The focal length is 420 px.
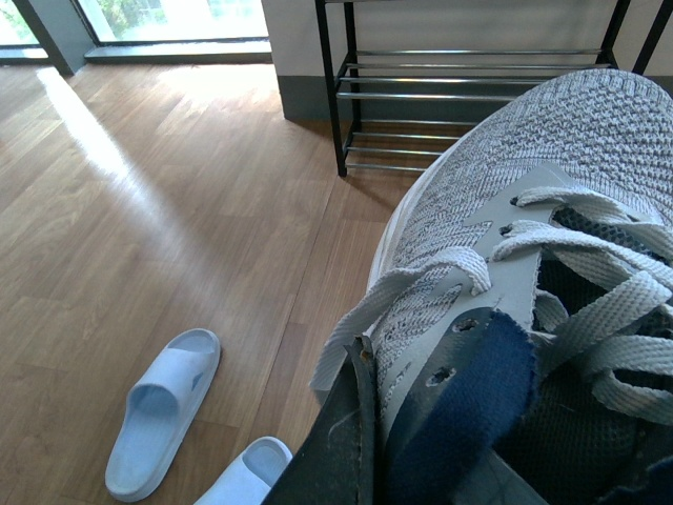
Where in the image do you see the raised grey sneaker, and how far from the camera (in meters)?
[547,201], 0.113 meters

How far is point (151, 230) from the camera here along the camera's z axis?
876 mm

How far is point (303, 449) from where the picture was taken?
66 millimetres

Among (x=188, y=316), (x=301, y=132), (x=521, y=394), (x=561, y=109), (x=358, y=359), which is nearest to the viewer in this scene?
(x=521, y=394)

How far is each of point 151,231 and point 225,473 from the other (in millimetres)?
531

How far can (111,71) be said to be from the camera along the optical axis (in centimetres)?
146.1

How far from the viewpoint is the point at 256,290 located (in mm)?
741

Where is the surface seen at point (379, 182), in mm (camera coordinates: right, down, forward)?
(92, -161, 894)

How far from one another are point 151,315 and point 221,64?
100.1 centimetres

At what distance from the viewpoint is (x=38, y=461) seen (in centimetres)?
59.4

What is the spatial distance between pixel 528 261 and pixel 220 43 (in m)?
1.612

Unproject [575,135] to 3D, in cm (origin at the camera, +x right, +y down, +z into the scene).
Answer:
(8.3, -4.2, 14.3)

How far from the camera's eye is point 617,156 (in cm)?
13.6

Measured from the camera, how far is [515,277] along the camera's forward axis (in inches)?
3.48

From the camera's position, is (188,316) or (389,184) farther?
(389,184)

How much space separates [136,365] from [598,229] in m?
0.710

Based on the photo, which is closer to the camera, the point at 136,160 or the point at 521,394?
the point at 521,394

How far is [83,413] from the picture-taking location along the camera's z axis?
0.631m
